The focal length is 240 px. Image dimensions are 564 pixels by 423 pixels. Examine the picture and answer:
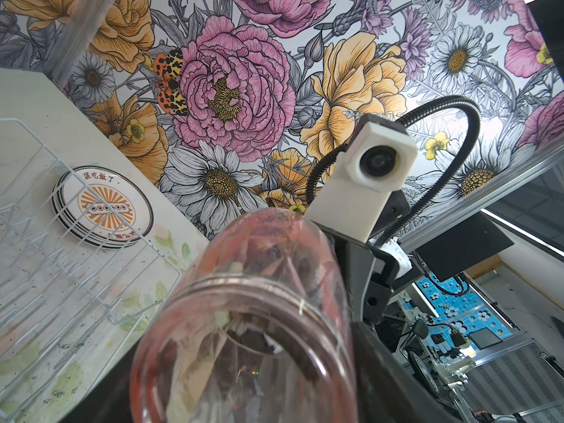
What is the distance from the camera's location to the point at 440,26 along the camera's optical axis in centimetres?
58.0

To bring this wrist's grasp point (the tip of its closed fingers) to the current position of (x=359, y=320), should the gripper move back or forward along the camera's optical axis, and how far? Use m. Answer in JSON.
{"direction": "forward", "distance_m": 0.049}

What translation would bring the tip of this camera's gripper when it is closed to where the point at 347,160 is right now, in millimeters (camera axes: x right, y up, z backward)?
(53, 79, -64)

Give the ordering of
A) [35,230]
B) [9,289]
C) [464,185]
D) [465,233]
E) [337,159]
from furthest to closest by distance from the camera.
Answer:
[465,233], [464,185], [35,230], [9,289], [337,159]

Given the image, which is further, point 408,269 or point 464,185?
point 464,185

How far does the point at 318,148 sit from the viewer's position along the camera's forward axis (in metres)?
0.686

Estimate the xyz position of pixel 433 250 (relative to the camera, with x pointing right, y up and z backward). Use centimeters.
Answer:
(49.1, -11.6, -85.0)

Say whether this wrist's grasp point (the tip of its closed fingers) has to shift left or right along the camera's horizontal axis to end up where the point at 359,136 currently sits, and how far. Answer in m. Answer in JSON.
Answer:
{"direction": "right", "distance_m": 0.058}

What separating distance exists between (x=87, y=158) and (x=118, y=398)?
2.063ft

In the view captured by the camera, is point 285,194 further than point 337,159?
Yes

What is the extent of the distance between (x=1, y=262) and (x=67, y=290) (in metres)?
0.087

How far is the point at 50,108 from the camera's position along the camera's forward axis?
49.7 centimetres

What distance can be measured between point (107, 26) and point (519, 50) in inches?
39.47

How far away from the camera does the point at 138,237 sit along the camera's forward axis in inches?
17.89

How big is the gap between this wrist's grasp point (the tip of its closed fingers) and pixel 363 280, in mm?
87

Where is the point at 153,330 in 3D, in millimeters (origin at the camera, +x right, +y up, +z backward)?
(-39, -33, -68)

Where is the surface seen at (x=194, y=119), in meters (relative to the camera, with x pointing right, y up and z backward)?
(-0.255, 0.247, -0.650)

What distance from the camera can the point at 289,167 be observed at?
0.708 metres

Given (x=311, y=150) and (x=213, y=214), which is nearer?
(x=311, y=150)

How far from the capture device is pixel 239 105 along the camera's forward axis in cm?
63.8

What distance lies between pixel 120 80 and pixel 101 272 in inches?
20.00

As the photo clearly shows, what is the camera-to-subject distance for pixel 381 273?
0.638 ft

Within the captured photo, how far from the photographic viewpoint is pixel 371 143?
14.9 cm

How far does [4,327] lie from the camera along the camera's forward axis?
0.262 m

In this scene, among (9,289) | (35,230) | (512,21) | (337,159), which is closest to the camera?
(337,159)

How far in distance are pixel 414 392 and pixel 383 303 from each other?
0.424 ft

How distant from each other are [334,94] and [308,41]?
0.442 feet
